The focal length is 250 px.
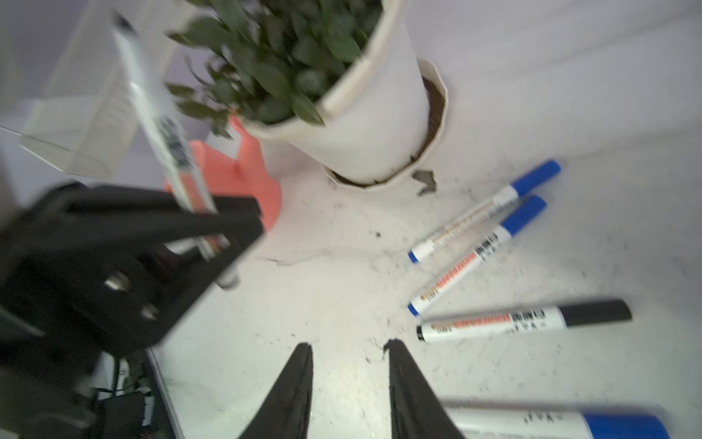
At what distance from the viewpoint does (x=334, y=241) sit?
300 mm

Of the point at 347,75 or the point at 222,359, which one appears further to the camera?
the point at 222,359

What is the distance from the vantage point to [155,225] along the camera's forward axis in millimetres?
110

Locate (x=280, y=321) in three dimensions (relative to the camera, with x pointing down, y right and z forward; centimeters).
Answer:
(12.8, -8.3, 31.1)

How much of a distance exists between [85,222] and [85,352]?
2.25 inches

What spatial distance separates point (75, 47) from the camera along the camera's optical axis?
404 mm

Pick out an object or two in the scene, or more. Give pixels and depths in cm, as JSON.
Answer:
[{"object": "black cap", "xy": [596, 312], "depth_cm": 16.2}]

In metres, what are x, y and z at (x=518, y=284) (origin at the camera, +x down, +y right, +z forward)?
(0.053, 0.137, 0.196)

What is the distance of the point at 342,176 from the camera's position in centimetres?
30.5

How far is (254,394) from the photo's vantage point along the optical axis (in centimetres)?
30.2

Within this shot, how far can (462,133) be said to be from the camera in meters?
0.252

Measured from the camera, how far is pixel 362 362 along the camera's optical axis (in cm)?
24.4

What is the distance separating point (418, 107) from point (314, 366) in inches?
10.73

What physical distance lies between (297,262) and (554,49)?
0.340 meters

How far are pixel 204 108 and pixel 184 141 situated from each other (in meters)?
0.088

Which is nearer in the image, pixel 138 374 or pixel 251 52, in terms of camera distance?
pixel 251 52

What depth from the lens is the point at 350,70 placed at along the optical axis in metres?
0.152

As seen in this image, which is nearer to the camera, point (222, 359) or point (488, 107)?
point (488, 107)
